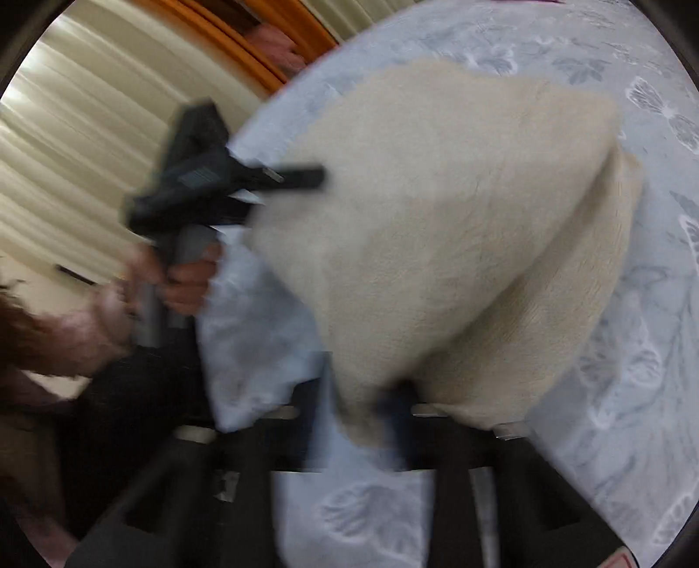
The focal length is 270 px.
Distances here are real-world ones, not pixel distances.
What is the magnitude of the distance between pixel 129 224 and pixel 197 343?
0.208 meters

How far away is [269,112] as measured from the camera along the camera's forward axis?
0.555 m

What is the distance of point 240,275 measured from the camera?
30.7 centimetres

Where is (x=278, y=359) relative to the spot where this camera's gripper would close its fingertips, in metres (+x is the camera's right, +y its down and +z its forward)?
(-0.064, 0.020, 0.097)

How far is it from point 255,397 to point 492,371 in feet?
0.642

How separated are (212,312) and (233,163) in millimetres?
230

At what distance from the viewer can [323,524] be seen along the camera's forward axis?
14.6cm

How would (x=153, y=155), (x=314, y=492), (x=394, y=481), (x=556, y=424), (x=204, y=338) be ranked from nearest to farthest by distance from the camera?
(x=556, y=424) → (x=394, y=481) → (x=314, y=492) → (x=204, y=338) → (x=153, y=155)

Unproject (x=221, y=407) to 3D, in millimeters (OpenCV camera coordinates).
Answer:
(-136, 119, 247)

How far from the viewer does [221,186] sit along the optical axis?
142mm

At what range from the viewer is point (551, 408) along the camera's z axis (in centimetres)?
10.8

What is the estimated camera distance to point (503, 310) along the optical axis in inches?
5.25

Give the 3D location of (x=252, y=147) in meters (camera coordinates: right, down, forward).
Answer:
(-0.210, -0.316, 0.491)

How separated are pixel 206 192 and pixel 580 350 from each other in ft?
0.784

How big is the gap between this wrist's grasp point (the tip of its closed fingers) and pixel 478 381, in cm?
6.9

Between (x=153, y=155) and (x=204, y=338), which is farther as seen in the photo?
(x=153, y=155)

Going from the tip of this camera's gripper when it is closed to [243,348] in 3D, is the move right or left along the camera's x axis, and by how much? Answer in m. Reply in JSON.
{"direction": "left", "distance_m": 0.110}

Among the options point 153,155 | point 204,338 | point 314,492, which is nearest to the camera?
point 314,492

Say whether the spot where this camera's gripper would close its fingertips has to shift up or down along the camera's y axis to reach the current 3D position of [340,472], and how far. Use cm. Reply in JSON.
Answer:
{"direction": "down", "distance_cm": 8.6}

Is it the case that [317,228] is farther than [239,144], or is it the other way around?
[239,144]

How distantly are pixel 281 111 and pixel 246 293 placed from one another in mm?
465

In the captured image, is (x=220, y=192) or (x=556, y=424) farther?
(x=220, y=192)

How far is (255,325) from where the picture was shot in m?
0.258

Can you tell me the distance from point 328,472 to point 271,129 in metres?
0.582

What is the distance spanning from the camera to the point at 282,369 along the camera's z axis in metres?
0.220

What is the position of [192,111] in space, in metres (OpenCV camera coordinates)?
(-0.133, -0.154, 0.159)

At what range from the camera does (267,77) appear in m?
0.925
